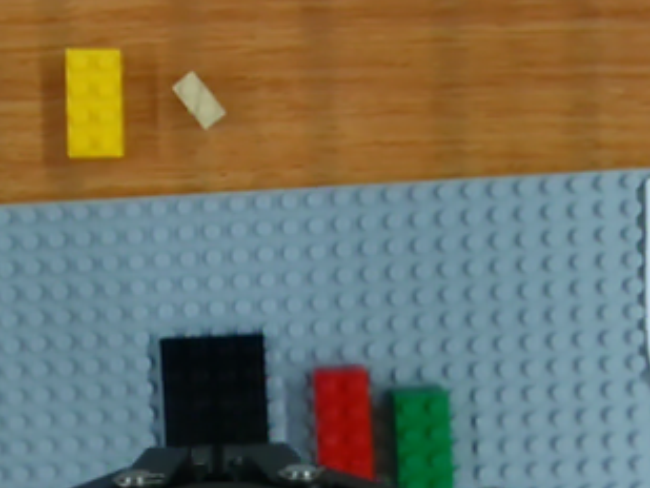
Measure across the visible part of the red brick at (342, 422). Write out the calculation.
True size: about 1.6 cm
Edge pixels: (316, 424), (371, 421)
Apparent size = sqrt((371 - 316)^2 + (424 - 421)^2) = 55 px
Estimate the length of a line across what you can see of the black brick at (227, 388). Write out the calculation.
True size: about 3.1 cm
Edge pixels: (163, 392), (266, 387)
Apparent size = sqrt((266 - 163)^2 + (392 - 387)^2) = 103 px
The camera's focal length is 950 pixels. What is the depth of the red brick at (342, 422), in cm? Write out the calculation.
Depth = focal length * true size / apparent size = 950 * 1.6 / 55 = 27.6 cm
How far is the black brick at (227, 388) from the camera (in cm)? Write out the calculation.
Depth = focal length * true size / apparent size = 950 * 3.1 / 103 = 28.6 cm
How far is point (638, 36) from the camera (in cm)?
28.8
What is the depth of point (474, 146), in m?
0.29
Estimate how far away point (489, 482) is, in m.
0.29
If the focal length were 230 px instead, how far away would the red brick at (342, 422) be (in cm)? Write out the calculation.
Depth = focal length * true size / apparent size = 230 * 1.6 / 55 = 6.7 cm
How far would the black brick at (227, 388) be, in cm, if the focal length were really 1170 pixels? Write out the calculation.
Depth = focal length * true size / apparent size = 1170 * 3.1 / 103 = 35.2 cm
